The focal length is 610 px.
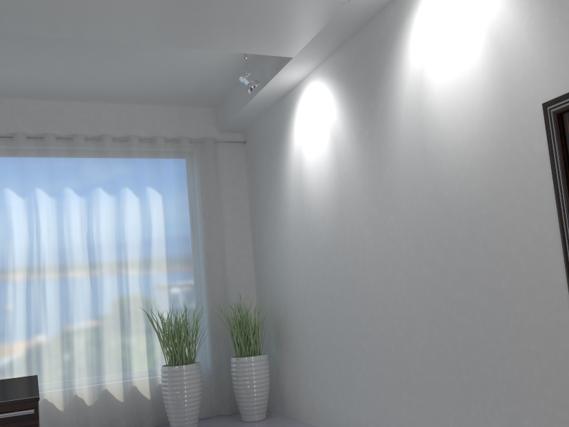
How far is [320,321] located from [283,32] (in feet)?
8.27

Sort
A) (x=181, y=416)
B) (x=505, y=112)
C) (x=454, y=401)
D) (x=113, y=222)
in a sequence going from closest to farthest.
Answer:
(x=505, y=112), (x=454, y=401), (x=181, y=416), (x=113, y=222)

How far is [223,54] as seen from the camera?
5.74 meters

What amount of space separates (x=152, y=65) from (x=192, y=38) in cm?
135

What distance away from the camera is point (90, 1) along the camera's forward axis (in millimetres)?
3989

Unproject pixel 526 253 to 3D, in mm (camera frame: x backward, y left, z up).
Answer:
(-3154, -1268, -209)

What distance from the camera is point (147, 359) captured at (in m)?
6.43

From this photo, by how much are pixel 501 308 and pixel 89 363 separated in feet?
14.5

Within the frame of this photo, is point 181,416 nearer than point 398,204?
No

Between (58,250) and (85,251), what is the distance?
0.26 metres

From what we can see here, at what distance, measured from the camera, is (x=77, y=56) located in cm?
554

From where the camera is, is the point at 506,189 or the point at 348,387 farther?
the point at 348,387

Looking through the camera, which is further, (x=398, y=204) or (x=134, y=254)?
(x=134, y=254)

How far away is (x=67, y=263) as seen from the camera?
6.36 meters

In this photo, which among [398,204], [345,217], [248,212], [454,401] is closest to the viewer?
[454,401]

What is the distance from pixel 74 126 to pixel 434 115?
4.26 metres

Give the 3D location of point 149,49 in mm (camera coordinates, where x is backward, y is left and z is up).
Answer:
(-5498, 1197, 1455)

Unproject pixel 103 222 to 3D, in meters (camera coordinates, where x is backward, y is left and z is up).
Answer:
(-6.55, 1.91, -0.10)

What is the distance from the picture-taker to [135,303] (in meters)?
6.53

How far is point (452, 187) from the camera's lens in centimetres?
371

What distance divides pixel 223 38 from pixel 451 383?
297cm

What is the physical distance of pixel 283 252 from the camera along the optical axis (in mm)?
6288

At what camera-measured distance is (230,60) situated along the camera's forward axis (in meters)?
5.89
